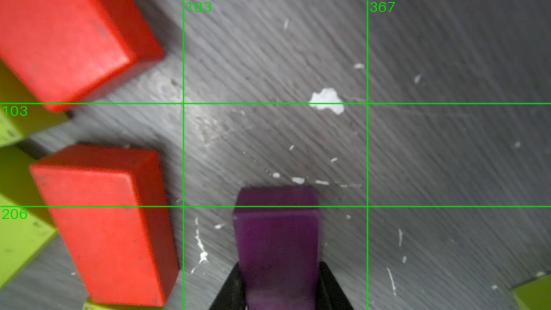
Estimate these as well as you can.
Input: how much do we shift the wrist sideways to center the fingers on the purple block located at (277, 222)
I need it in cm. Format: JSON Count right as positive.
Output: {"right_cm": -0.3}
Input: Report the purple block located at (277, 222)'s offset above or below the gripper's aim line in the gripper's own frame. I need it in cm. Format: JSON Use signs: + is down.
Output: {"down_cm": -3.7}
